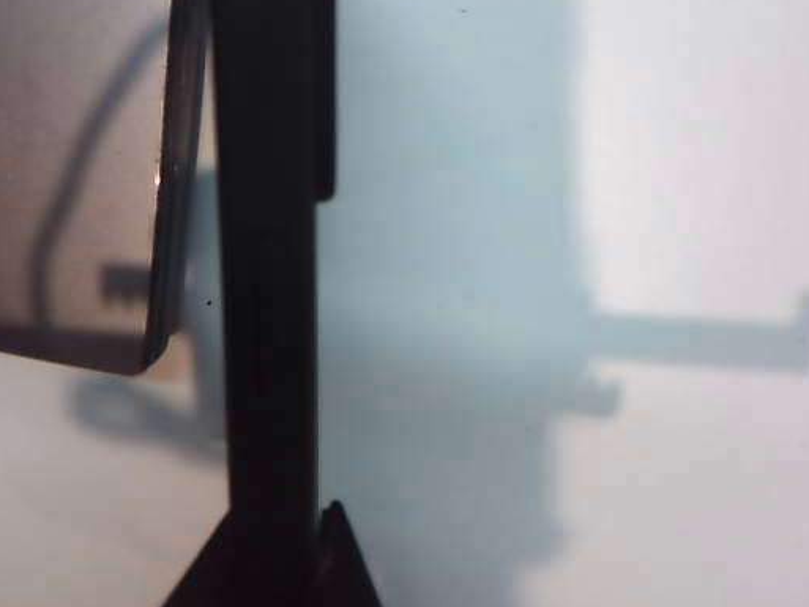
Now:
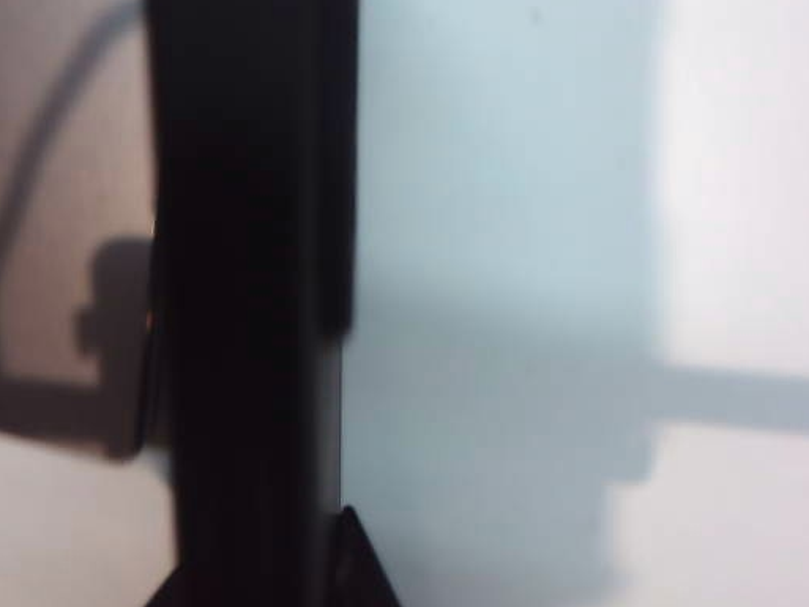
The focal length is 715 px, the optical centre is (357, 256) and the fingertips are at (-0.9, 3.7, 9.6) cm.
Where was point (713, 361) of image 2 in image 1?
[635, 311]
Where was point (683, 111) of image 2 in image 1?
[597, 92]
